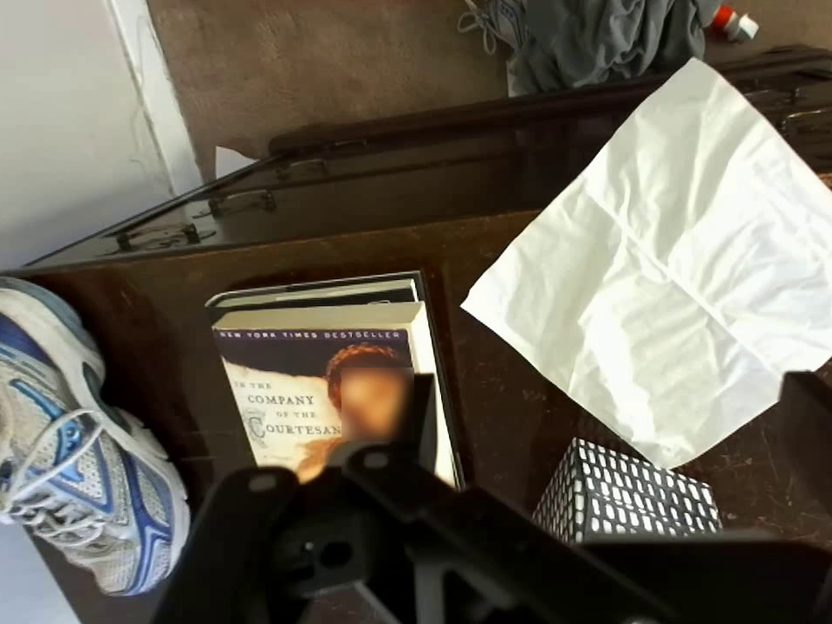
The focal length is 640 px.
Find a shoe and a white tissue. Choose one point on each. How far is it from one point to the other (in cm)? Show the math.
Shoe: at (49, 462), depth: about 43.8 cm
White tissue: at (697, 274), depth: about 39.7 cm
Difference across the image: about 45.0 cm
Depth difference = 43.8 - 39.7 = 4.1 cm
Total distance = sqrt(difference across the image^2 + depth difference^2) = sqrt(45.0^2 + 4.1^2) = 45.2 cm
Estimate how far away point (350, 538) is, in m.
0.11
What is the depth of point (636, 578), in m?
0.09
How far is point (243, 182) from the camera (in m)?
0.81
